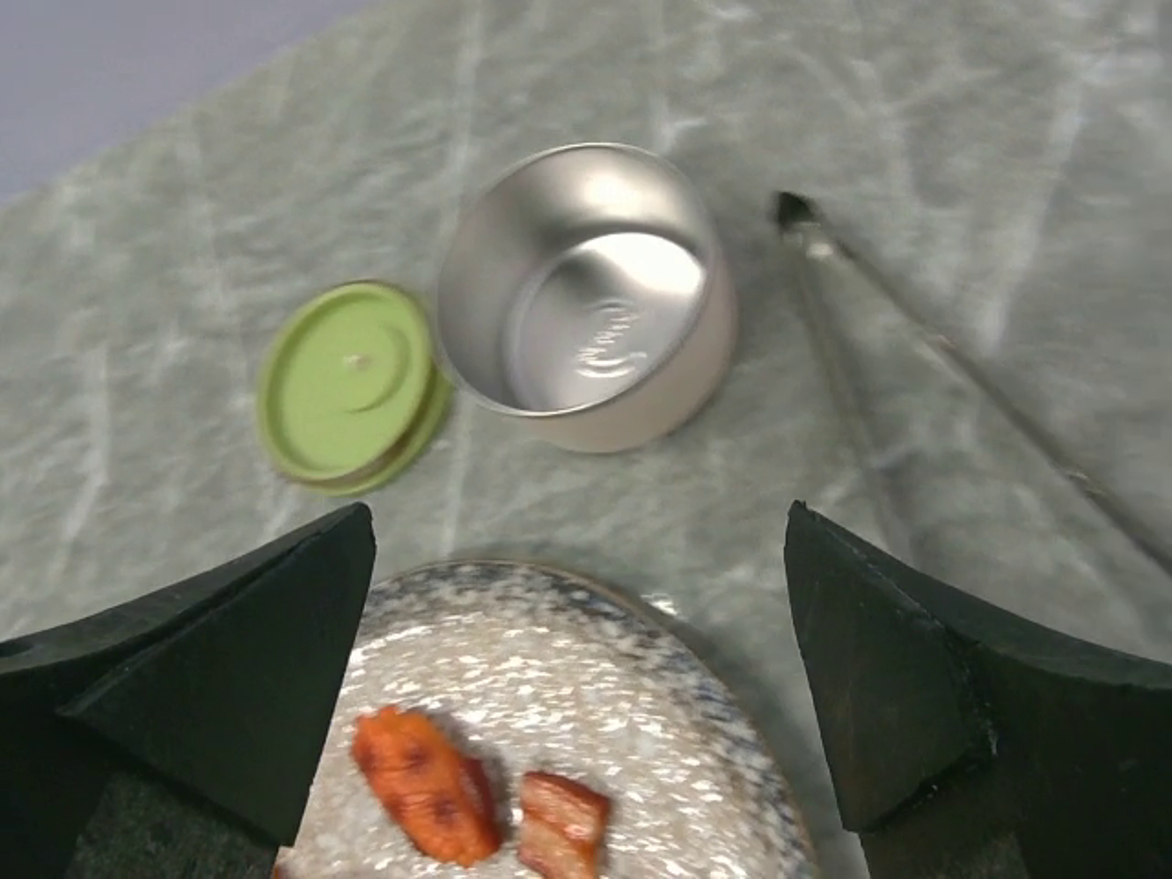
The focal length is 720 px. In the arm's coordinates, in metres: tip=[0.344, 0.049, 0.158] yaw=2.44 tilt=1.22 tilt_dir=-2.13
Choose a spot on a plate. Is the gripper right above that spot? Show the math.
Plate: at (526, 660)
Where the gripper would land: (730, 593)
Error right in the image: about -0.082 m
Error up in the image: about -0.025 m
Image right, in the arm's axes = (cos(yaw), sin(yaw)) = (cos(2.44), sin(2.44)) = (-0.764, 0.645)
Image up, in the arm's axes = (-sin(yaw), cos(yaw)) = (-0.645, -0.764)
Move = error right * image right + error up * image up = -0.082 * (-0.764, 0.645) + (-0.025) * (-0.645, -0.764) = (0.079, -0.034) m
New position = tip + move = (0.344, 0.049) + (0.079, -0.034) = (0.423, 0.015) m
Length of the move = sqrt(0.079^2 + (-0.034)^2) = 0.086 m
Lined up (within 0.02 m)? 0.086 >= 0.02, so no
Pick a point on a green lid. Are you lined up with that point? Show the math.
Green lid: at (352, 394)
Where the gripper would land: (730, 593)
Error right in the image: about -0.179 m
Error up in the image: about 0.102 m
Image right, in the arm's axes = (cos(yaw), sin(yaw)) = (cos(2.44), sin(2.44)) = (-0.764, 0.645)
Image up, in the arm's axes = (-sin(yaw), cos(yaw)) = (-0.645, -0.764)
Move = error right * image right + error up * image up = -0.179 * (-0.764, 0.645) + 0.102 * (-0.645, -0.764) = (0.071, -0.193) m
New position = tip + move = (0.344, 0.049) + (0.071, -0.193) = (0.415, -0.144) m
Length of the move = sqrt(0.071^2 + (-0.193)^2) = 0.206 m
Lined up (within 0.02 m)? 0.206 >= 0.02, so no
